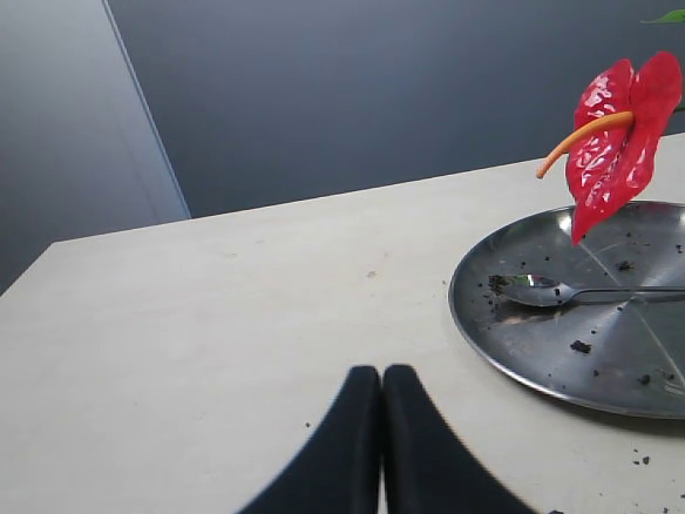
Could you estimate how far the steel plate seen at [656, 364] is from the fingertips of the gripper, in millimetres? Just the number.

321

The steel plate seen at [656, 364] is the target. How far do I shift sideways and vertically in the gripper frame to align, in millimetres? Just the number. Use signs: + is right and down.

(183, 128)

